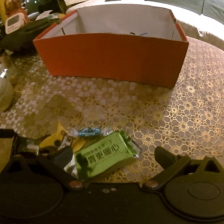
I want to know how far pixel 120,198 is from the camera. Report lengths in mm. Answer in JSON.

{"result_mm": 47}

Could you estimate how far pixel 156,113 is from the camera? Report lengths in mm. Answer in JSON.

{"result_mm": 212}

How far does the camera sit from pixel 186,120? Report lengths in mm. Answer in JSON.

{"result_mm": 198}

Camera-wise, pixel 142,126 or pixel 87,73, which is closer? Answer in JSON.

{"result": "pixel 142,126"}

